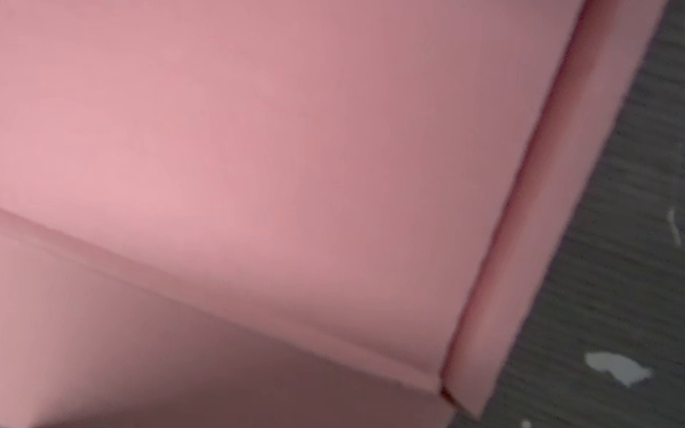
- Looking at this photo, what's the depth of point (x=25, y=74)?
- 6.3 centimeters
- Compute the depth of point (x=206, y=194) in camera coordinates.
- 7.0 centimeters
- Check whether the distance from the camera to point (x=268, y=378) is below 20 centimeters. (yes/no)
- yes
